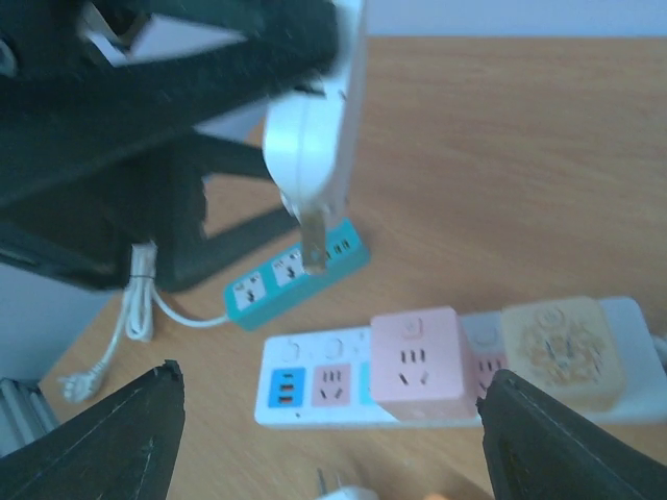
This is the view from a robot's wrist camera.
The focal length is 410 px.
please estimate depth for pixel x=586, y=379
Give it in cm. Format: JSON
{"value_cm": 21.6}

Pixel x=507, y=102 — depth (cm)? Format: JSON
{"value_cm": 46.4}

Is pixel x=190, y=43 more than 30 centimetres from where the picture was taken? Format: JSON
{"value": true}

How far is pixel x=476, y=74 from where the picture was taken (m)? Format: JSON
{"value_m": 0.510}

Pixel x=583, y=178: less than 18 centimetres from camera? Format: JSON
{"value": false}

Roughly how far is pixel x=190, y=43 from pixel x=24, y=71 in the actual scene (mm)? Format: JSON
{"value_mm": 596}

